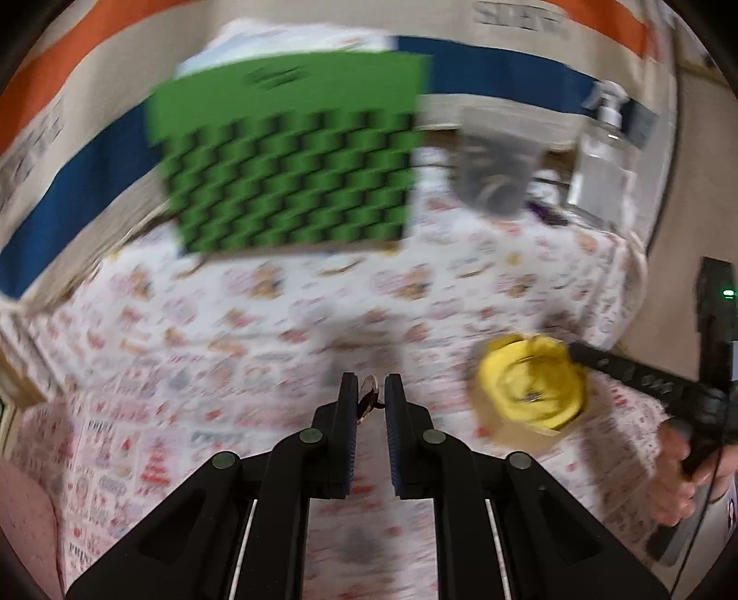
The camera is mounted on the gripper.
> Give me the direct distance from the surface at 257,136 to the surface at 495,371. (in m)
0.266 m
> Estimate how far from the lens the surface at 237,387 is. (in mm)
255 mm
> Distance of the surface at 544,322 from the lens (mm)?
335 mm
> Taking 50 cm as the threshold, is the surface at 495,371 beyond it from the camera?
no
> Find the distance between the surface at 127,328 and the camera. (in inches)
9.2 in
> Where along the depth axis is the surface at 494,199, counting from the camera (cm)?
23.9 cm
